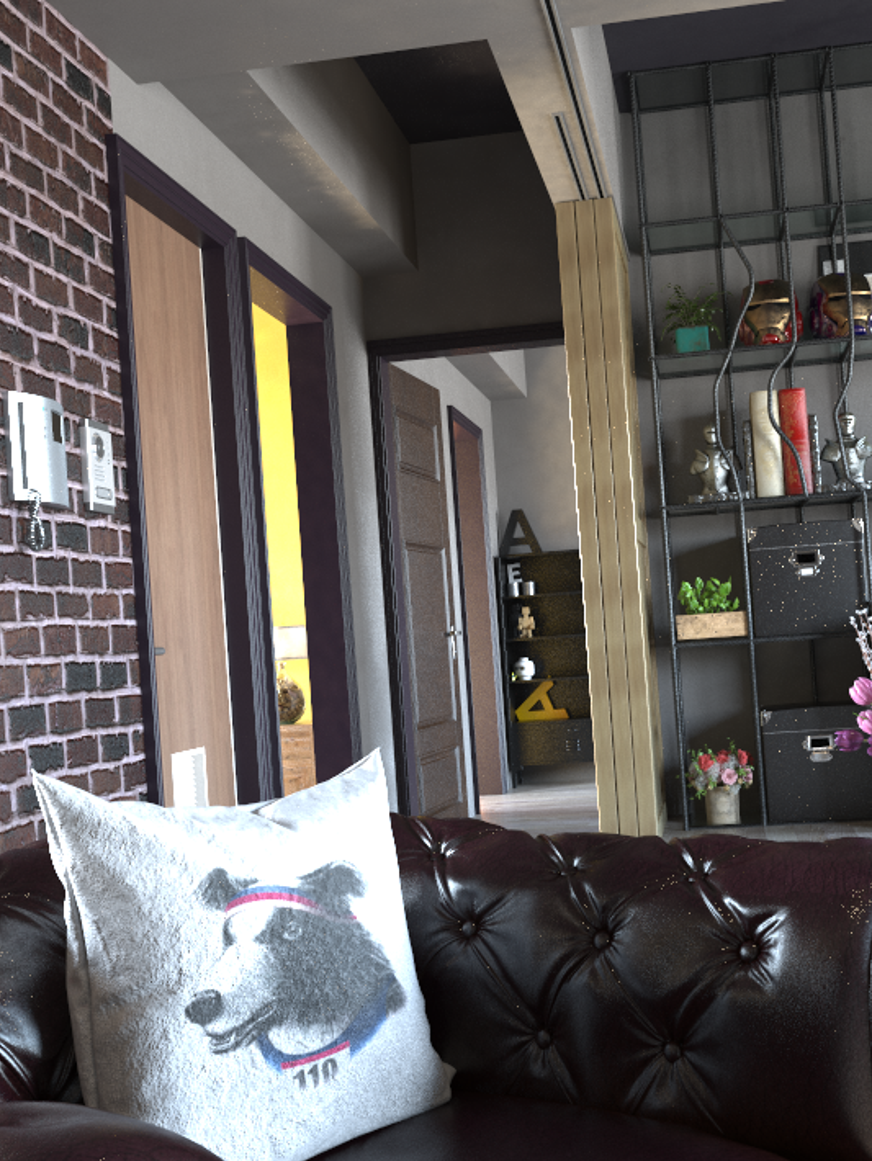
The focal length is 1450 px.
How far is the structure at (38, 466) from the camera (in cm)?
345.4
